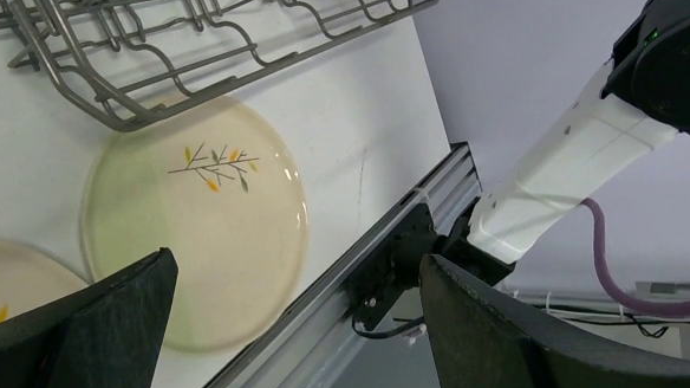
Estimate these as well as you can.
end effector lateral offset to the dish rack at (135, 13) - 13.0 centimeters left.
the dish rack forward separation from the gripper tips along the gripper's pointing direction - 24.3 centimeters.
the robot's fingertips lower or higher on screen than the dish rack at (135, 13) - Lower.
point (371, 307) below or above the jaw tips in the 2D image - Below.
